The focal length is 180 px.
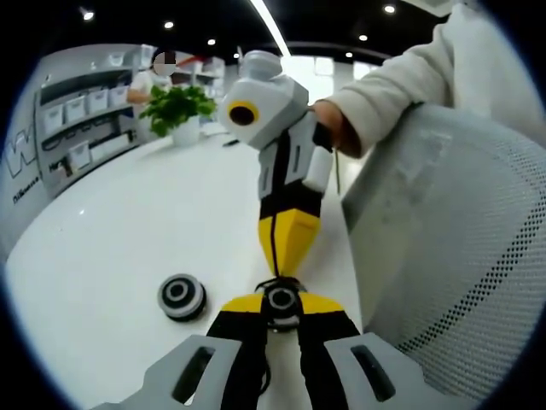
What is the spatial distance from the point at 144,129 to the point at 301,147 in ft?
7.382

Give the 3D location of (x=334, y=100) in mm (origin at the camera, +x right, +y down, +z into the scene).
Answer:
(69, -134, 184)

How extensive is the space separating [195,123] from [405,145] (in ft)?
2.588

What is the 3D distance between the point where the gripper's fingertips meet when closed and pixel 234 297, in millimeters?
54

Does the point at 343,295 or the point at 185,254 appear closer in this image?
the point at 343,295

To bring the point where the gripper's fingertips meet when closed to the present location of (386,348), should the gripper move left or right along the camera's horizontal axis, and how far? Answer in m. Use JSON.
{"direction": "right", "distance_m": 0.038}

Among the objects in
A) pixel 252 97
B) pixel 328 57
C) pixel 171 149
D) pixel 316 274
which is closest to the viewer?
pixel 252 97

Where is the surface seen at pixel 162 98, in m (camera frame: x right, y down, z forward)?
(-0.494, -0.476, 0.548)

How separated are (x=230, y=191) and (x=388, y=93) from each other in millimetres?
292

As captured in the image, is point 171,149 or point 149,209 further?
point 171,149

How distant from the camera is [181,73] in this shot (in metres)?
2.127

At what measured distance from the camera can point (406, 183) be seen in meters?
0.179

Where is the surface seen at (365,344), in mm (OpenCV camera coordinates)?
(34, 52, 50)

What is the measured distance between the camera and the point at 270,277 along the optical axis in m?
0.164

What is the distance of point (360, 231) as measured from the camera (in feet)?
0.794

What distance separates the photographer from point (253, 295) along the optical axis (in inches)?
4.08

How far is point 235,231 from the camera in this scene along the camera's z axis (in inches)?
8.64

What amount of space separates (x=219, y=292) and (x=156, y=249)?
0.108m

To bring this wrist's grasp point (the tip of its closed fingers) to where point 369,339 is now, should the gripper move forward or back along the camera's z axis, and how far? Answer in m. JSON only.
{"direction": "back", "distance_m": 0.063}

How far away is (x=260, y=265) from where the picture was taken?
17.6 cm

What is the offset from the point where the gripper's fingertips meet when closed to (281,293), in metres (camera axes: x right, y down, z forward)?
(-0.001, 0.006, 0.014)

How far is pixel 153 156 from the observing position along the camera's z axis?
61.6 cm

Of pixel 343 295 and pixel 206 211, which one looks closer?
pixel 343 295

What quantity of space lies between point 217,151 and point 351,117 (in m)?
0.488

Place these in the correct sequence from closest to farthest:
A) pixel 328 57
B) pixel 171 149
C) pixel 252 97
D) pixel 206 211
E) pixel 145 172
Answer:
pixel 252 97, pixel 206 211, pixel 145 172, pixel 171 149, pixel 328 57

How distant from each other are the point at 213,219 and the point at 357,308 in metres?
0.207

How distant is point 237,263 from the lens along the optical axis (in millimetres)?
177
